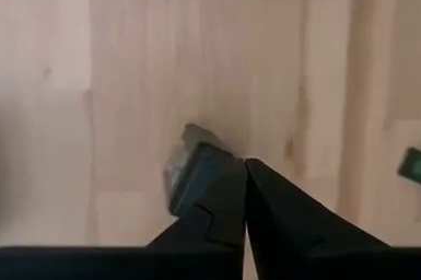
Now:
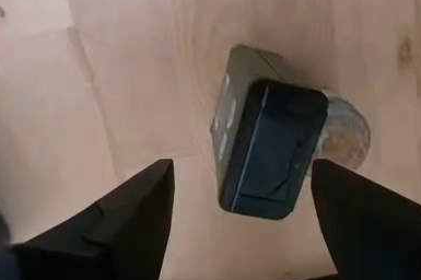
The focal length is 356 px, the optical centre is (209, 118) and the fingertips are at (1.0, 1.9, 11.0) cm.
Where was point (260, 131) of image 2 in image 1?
[198, 172]
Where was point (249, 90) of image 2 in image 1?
[197, 146]
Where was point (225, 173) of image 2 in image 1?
[175, 192]
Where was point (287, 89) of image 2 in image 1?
[219, 151]
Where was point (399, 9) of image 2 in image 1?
[286, 123]
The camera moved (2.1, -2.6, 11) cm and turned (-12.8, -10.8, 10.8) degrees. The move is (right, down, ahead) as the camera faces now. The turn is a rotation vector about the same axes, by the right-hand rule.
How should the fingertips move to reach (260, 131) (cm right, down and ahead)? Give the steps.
Same point in image 1: (198, 172)
Lens distortion: small
Corrected for the turn = (198, 172) rotated by (12.8, 10.8, -10.8) degrees = (268, 87)
Shift in y = 87 − 131 = -44 px
Pixels from centre = 87 − 118 = -31 px
Depth = (focal length × move down − pixels from centre × move ahead) / shift = (356 × (-2.6) − (-31) × 11) / (-44) = (-925.6 − (-341)) / (-44) = -584.6 / (-44) = 13.3 cm
Right of the camera = (x − centre x) × depth / focal length = (260 − 209) × 13.3 / 356 = 1.9 cm
Down from the camera = (y − centre y) × depth / focal length = (131 − 118) × 13.3 / 356 = 0.5 cm
Offset = (right, down, depth) − fingertips = (1.9, 0.5, 13.3) − (1.0, 1.9, 11.0) = (0.9, -1.4, 2.3) cm
Between the fingers? no
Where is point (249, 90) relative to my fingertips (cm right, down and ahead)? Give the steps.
Same point in image 1: (197, 146)
Lens distortion: small, but the parallax is too slight for a reliable depth
Depth by eye ≈ 12.6 cm
Right of the camera = (x − centre x) × depth / focal length = (249 − 209) × 12.6 / 356 = 1.4 cm
Down from the camera = (y − centre y) × depth / focal length = (90 − 118) × 12.6 / 356 = -1.0 cm
Offset = (right, down, depth) − fingertips = (1.4, -1.0, 12.6) − (1.0, 1.9, 11.0) = (0.4, -2.9, 1.6) cm
Between the fingers? no
